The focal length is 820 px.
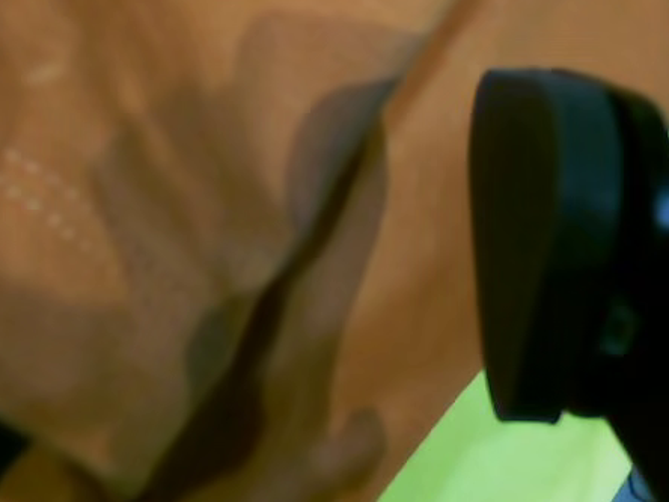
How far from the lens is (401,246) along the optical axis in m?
0.16

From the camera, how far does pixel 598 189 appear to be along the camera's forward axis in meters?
0.08

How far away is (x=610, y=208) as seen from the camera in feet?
0.27

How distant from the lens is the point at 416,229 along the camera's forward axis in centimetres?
16.1

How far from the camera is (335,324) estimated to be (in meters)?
0.15

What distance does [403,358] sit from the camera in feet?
0.54

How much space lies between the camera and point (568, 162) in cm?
8.2
